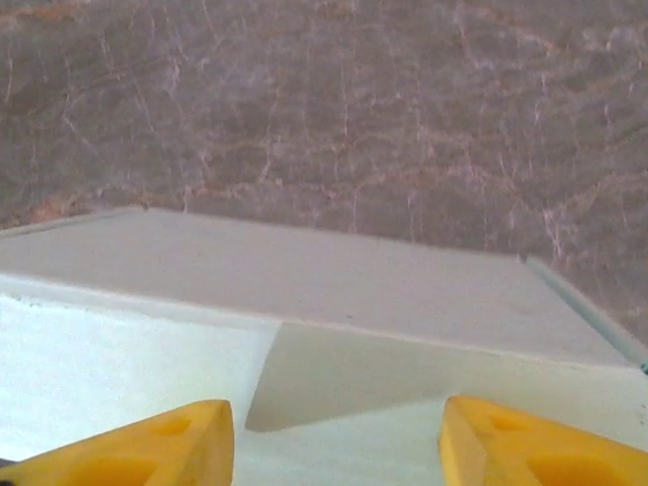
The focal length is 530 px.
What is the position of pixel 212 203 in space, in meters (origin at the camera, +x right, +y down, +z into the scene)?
(-0.046, -0.016, 0.220)

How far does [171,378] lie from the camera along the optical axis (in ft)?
0.34

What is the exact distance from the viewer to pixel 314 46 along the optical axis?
0.749 feet

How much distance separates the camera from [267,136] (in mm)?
222

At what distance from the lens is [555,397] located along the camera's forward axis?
9.3 centimetres

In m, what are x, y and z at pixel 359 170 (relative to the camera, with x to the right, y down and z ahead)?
(0.014, -0.030, 0.215)

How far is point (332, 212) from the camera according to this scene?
21.2 centimetres

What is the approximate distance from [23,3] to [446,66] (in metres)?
0.20

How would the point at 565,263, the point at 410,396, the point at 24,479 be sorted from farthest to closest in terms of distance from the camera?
the point at 565,263 > the point at 410,396 > the point at 24,479

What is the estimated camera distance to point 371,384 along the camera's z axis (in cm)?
9.5

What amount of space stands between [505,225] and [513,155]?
1.15 inches

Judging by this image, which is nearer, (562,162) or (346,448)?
(346,448)

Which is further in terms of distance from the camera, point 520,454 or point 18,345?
point 18,345

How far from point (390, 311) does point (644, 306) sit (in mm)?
135

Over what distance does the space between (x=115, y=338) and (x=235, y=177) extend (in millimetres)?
126

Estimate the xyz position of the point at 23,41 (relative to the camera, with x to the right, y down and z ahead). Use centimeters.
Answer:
(-14.1, -9.5, 24.6)

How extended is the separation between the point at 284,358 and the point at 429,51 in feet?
0.56

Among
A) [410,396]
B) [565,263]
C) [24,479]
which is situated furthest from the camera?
[565,263]

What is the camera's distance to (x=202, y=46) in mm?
234

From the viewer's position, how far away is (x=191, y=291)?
10.9 cm

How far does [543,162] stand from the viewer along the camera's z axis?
0.21 metres
